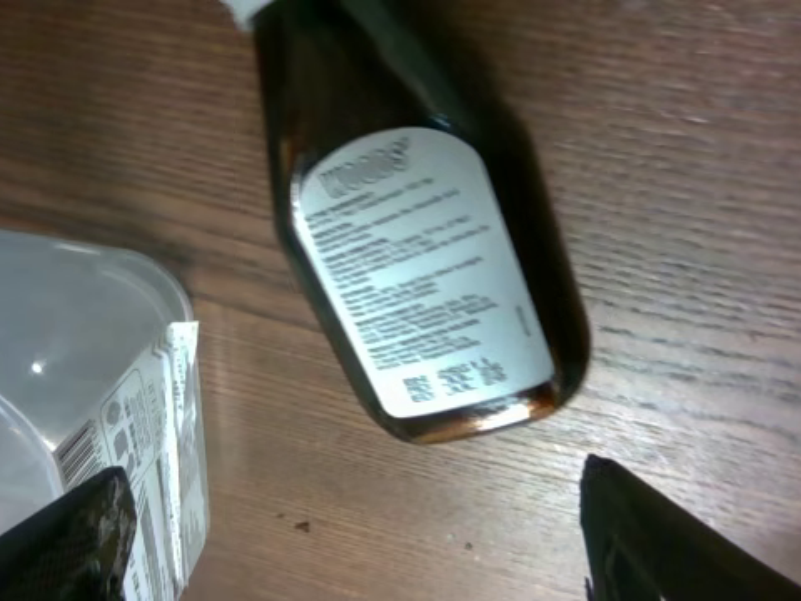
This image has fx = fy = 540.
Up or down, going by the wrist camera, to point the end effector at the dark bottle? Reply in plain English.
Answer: It has to go up to point at the dark bottle.
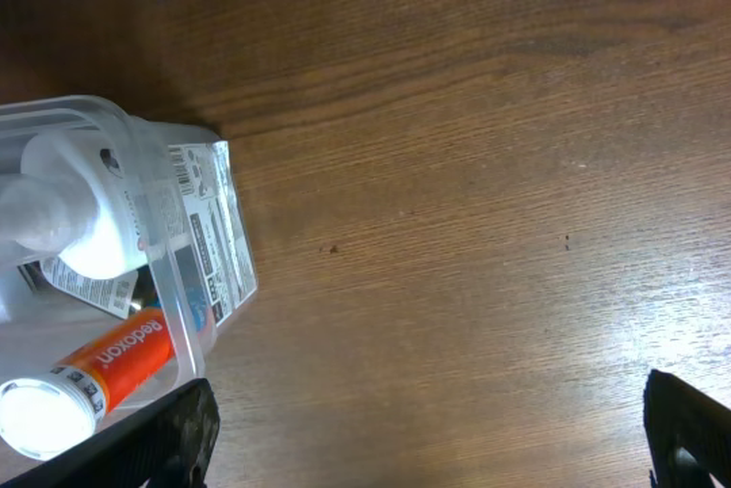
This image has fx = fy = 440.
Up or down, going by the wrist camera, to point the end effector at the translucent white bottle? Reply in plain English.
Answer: It has to go up to point at the translucent white bottle.
